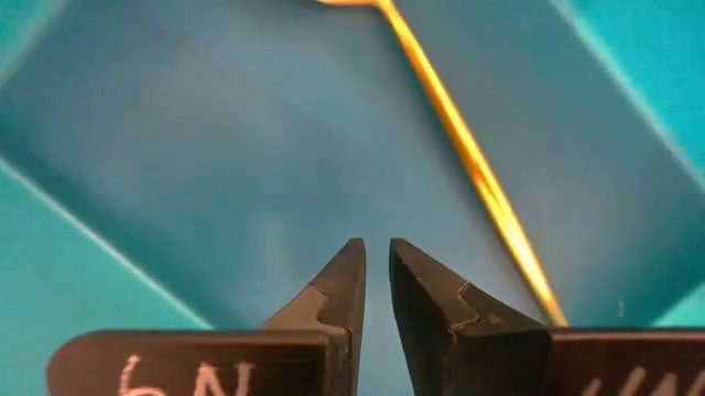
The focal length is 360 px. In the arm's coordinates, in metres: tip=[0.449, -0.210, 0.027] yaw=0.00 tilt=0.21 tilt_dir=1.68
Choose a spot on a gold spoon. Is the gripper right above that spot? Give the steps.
Gold spoon: at (480, 174)
Where the gripper would land: (380, 235)
Gap right in the image ≈ 0.035 m
Gap up in the image ≈ 0.023 m
Image right, in the arm's axes = (cos(yaw), sin(yaw)) = (cos(0.00), sin(0.00)) = (1.000, 0.000)
Image up, in the arm's axes = (-sin(yaw), cos(yaw)) = (0.000, 1.000)
Move = gap right * image right + gap up * image up = 0.035 * (1.000, 0.000) + 0.023 * (0.000, 1.000) = (0.035, 0.023) m
Goal = tip + move = (0.449, -0.210) + (0.035, 0.023) = (0.484, -0.187) m
Length of the move = sqrt(0.035^2 + 0.023^2) = 0.042 m
Lined up (within 0.02 m)? 0.042 >= 0.02, so no
